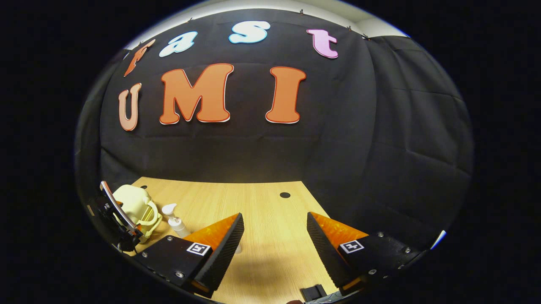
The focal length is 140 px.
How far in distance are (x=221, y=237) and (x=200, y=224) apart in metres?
0.44

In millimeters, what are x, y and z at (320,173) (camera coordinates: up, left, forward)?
(-119, -305, 783)

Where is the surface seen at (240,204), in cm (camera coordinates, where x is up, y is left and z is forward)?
(-24.0, 12.9, 55.1)

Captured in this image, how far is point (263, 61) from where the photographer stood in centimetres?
45.5

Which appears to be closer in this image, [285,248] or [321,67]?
[285,248]

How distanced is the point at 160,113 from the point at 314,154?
84.1 cm

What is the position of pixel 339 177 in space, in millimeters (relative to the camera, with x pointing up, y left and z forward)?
(-134, -388, 688)

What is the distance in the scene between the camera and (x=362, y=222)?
578mm

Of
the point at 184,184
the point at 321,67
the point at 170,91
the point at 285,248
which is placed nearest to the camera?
the point at 285,248

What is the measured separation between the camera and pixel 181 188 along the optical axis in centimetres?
62.5

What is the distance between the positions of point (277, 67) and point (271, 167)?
561mm

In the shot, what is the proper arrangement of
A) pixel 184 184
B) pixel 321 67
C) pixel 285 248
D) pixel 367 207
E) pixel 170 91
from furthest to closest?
pixel 184 184 > pixel 367 207 > pixel 321 67 > pixel 170 91 > pixel 285 248

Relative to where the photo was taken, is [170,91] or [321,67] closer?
[170,91]

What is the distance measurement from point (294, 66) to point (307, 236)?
775 mm

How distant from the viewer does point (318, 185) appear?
818 mm

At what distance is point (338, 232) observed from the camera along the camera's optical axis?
0.09 m

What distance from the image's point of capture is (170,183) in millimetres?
653

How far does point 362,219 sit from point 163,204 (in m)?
1.07

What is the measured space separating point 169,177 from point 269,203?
613mm

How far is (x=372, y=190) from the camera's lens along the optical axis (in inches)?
21.46

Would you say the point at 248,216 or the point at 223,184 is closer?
the point at 248,216

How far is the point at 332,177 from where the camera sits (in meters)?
0.73

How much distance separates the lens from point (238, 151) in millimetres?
639
